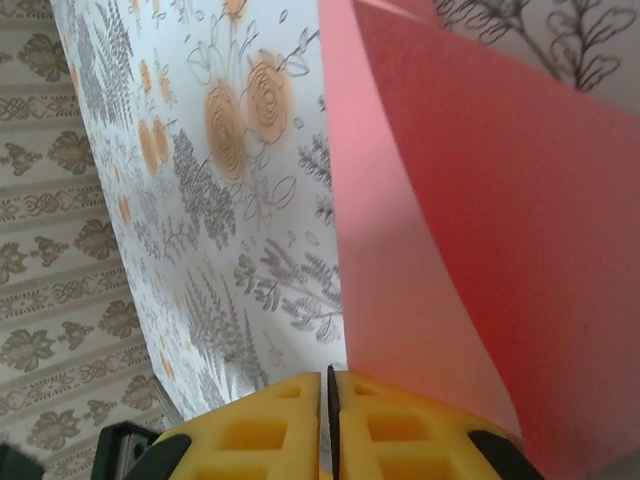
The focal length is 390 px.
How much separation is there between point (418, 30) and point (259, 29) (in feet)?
0.226

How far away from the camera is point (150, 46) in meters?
0.219

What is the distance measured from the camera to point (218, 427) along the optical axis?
65mm

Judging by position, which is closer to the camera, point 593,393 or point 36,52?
point 593,393

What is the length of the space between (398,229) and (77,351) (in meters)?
0.709

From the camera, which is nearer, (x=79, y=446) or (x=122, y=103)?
(x=122, y=103)

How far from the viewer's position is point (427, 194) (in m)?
0.080

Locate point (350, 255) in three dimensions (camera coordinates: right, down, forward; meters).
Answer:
(0.008, 0.004, 0.107)

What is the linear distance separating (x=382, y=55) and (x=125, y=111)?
0.297m

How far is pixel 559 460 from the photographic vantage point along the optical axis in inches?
2.78

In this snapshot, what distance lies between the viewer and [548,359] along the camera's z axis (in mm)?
67

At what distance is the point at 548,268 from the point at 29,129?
718mm

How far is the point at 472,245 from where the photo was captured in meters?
0.074

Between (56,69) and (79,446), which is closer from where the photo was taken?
(56,69)

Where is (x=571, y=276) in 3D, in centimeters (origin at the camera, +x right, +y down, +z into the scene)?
(4.0, 0.6, 6.2)

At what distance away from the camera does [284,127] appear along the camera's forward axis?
0.127 metres

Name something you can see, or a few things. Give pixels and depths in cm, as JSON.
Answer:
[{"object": "paper", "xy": [480, 200], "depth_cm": 7.0}]

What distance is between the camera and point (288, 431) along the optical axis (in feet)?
0.210
